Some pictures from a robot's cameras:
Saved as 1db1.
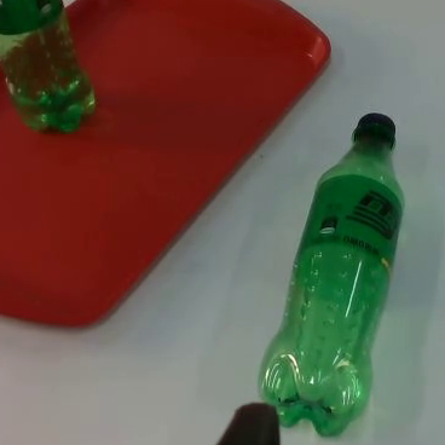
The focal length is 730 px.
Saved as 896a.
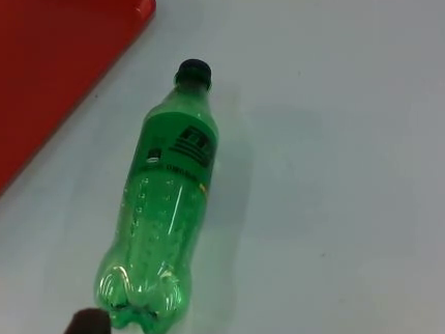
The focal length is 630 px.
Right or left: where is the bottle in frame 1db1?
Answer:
right
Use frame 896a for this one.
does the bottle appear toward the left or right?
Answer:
left
